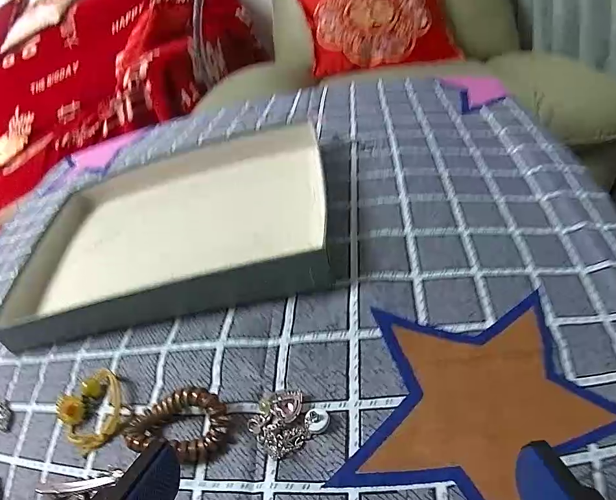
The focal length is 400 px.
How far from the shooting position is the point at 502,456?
147mm

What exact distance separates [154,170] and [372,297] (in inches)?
11.49

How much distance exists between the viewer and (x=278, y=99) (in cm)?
56.0

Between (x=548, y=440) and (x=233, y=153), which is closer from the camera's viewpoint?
(x=548, y=440)

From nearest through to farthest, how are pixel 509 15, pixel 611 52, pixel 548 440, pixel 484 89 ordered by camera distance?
pixel 548 440
pixel 484 89
pixel 611 52
pixel 509 15

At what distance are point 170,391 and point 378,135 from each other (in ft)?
1.043

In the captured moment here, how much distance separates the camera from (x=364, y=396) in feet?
0.615

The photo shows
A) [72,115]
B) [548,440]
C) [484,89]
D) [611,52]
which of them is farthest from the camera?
[72,115]

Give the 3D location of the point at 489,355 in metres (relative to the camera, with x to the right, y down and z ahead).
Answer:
(0.096, 0.053, 0.190)

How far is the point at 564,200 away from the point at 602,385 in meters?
0.173

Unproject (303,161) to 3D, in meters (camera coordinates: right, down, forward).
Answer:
(-0.005, -0.087, 0.385)

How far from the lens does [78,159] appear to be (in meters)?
0.627

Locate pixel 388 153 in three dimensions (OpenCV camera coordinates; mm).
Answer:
(74, -95, 372)

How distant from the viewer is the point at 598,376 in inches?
6.46

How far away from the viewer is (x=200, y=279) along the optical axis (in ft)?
0.765

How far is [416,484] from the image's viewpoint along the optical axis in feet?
0.484

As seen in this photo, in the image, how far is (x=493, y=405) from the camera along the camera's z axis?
0.550 feet

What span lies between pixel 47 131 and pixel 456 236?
1.906m

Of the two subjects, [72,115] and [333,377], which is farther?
[72,115]

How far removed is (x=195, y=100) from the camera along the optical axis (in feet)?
3.155

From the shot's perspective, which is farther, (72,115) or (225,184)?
(72,115)

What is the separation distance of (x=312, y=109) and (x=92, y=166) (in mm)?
350

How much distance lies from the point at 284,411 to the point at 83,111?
65.51 inches
